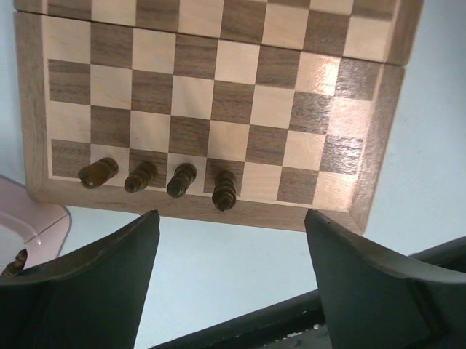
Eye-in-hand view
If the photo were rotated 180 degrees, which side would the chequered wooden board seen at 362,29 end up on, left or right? left
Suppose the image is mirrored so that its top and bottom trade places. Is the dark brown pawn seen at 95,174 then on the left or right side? left
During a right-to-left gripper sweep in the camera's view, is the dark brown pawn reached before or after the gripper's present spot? after
